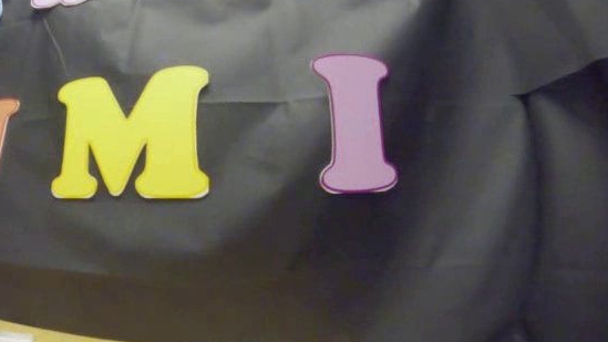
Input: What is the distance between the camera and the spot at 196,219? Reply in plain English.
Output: It's about 0.671 meters away.
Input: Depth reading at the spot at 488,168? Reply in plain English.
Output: Around 0.692 meters.
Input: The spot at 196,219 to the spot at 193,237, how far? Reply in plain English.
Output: roughly 0.041 meters
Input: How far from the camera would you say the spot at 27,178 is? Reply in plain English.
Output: About 0.646 meters.
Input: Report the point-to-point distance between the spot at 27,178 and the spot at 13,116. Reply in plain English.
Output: Just about 0.215 meters.
